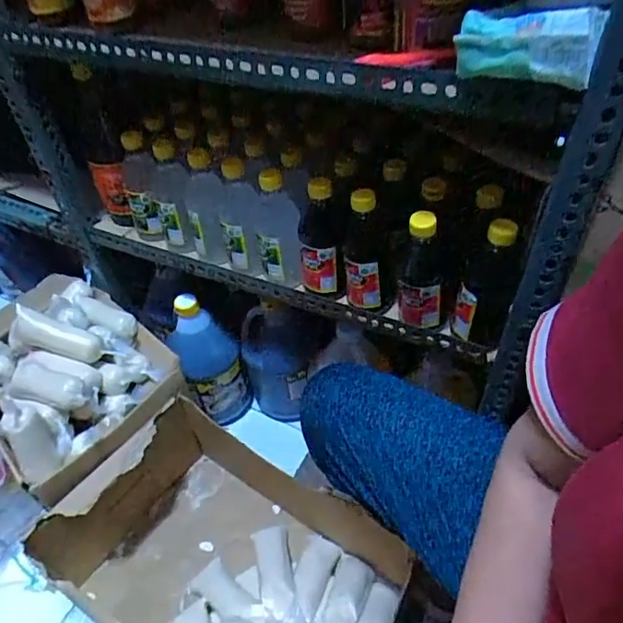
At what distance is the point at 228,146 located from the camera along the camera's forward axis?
2.539 feet

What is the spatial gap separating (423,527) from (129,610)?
20.99 inches

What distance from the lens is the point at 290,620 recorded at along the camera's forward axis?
2.390ft

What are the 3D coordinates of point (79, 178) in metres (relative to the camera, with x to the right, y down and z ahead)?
(-0.364, -0.209, 0.837)

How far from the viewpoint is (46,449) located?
30.24 inches

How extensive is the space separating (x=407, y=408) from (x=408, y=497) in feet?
0.29

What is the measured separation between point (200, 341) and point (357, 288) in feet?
1.17

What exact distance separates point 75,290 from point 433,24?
30.39 inches

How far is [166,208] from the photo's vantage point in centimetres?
80.0

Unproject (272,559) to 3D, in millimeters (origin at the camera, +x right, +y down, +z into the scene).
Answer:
(-61, 387, 829)

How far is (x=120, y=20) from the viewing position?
2.108ft

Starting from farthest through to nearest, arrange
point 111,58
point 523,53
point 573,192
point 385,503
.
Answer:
point 111,58
point 385,503
point 573,192
point 523,53

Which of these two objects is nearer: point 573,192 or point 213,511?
point 573,192

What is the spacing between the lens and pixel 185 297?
0.91 m

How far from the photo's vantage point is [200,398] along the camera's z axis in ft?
3.23

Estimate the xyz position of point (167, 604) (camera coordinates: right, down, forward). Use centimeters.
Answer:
(-22.3, 45.2, 82.2)

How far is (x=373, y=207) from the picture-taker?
2.026 ft

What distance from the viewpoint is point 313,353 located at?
0.90 meters

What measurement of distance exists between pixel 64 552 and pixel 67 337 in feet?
1.29

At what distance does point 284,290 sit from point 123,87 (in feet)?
1.10

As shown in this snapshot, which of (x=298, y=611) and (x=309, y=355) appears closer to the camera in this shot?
(x=298, y=611)

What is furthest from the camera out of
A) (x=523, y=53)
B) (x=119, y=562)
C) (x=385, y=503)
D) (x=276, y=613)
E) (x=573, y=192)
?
(x=119, y=562)

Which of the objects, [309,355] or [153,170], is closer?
[153,170]
